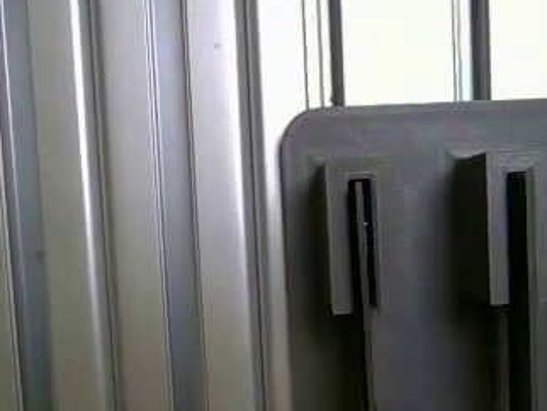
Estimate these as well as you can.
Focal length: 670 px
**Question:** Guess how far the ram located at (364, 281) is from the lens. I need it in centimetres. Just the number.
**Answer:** 14.9

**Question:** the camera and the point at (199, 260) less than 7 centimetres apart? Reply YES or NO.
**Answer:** NO

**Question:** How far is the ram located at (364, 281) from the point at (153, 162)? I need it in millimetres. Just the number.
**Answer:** 67

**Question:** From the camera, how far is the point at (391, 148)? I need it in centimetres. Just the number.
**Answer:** 17.1

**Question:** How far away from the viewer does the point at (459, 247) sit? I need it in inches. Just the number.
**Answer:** 6.6

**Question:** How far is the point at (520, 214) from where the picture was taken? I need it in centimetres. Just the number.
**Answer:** 14.6

